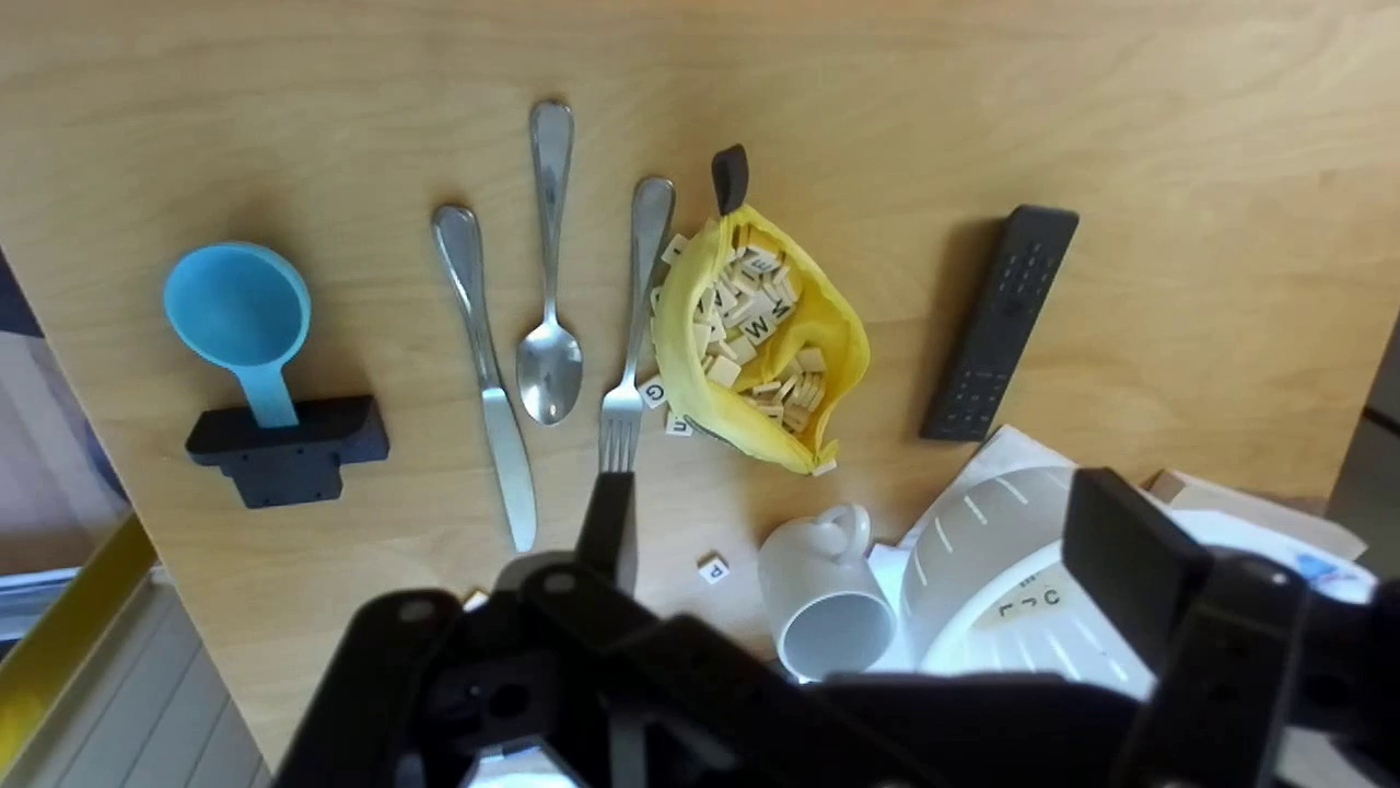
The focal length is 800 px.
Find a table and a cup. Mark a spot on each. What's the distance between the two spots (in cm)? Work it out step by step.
Table: pixel (1191, 251), depth: about 55.7 cm
Cup: pixel (808, 569), depth: about 54.5 cm
Offset in the image plane: about 34.5 cm
Depth offset = 55.7 - 54.5 = 1.2 cm
Straight-line distance = sqrt(offset in the image plane^2 + depth offset^2) = sqrt(34.5^2 + 1.2^2) = 34.5 cm
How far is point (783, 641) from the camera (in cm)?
53.5
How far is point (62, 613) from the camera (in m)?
0.972
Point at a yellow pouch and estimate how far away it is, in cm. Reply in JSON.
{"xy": [842, 334], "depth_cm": 50.5}
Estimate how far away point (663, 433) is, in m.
0.556
